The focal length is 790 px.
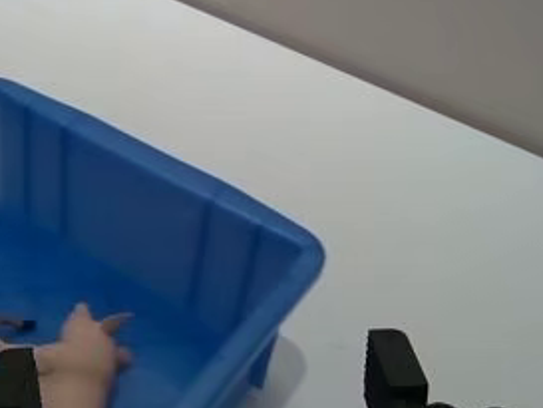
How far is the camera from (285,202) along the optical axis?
0.433 meters

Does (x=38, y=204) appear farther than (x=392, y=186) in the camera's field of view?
No

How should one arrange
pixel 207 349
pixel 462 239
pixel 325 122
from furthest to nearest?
pixel 325 122
pixel 462 239
pixel 207 349

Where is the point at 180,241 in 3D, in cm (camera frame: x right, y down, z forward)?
(-4.0, 1.6, 33.4)

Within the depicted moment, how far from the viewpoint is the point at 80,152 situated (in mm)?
335

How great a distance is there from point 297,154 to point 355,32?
0.381ft

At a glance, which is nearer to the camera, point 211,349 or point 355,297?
point 211,349

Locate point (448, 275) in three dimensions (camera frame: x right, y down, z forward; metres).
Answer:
(0.088, 0.036, 0.412)

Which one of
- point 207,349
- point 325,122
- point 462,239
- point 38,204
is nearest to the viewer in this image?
point 207,349

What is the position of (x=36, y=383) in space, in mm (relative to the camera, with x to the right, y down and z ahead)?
(-50, 39, 166)

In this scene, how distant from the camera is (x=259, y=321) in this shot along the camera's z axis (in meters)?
0.273

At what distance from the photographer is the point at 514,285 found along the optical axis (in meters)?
0.416

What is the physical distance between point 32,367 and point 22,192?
0.219 metres

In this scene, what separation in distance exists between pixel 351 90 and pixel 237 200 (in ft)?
0.758

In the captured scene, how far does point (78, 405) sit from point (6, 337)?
0.065 m

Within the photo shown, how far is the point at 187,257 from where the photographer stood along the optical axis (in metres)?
0.338

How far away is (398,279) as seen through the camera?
1.324ft

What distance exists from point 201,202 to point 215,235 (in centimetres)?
1.6

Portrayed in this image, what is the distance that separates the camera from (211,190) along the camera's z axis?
318mm

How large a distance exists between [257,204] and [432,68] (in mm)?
247

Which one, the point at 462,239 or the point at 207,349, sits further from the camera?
the point at 462,239

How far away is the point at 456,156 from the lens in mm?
490

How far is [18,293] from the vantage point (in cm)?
34.4
